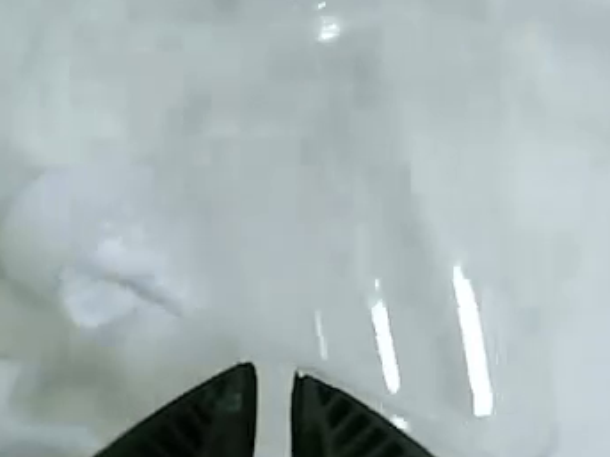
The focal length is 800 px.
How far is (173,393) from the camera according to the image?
0.160m

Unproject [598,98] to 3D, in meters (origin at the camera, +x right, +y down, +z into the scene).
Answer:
(0.068, -0.030, 0.190)

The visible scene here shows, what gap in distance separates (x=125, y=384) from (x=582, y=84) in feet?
0.406

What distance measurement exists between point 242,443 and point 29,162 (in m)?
0.081

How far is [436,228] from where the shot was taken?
0.575 feet

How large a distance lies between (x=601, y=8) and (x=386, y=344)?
3.75 inches

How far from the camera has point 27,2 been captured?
181 mm

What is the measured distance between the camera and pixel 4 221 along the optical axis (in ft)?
0.547

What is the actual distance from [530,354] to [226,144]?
0.080m

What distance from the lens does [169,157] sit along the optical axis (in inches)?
6.91

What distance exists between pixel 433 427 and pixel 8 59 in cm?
11.9

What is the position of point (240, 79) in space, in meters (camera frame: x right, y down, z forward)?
(-0.014, -0.033, 0.182)

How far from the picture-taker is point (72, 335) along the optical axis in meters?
0.162

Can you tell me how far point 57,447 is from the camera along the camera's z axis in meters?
0.152

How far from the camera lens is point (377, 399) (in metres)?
0.164

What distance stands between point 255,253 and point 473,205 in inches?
1.95

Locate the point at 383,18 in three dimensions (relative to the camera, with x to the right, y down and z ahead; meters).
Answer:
(0.018, -0.048, 0.190)

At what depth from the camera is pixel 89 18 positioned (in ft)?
0.595
